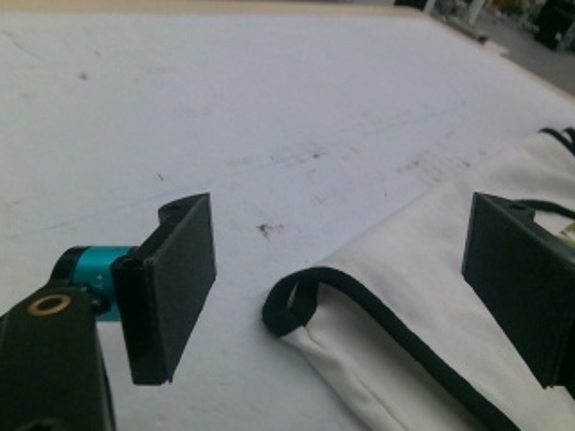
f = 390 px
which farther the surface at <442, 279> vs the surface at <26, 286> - the surface at <442, 279>
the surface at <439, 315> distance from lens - 176 mm
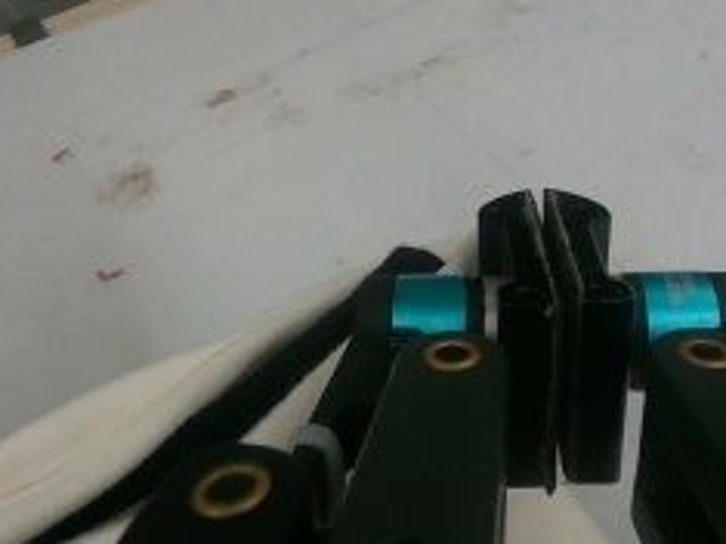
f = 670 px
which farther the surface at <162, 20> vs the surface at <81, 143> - the surface at <162, 20>
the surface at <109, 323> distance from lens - 265 mm
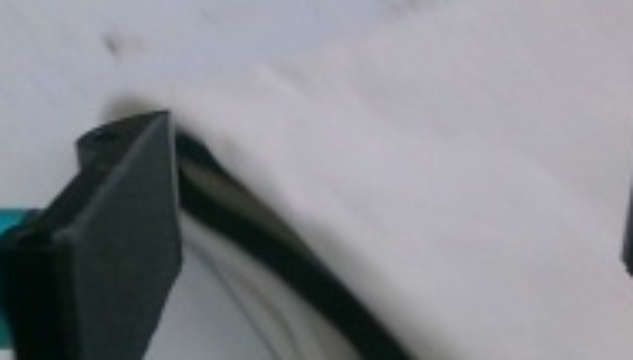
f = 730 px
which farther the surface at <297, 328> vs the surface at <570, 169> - the surface at <570, 169>
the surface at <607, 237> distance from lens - 233 mm
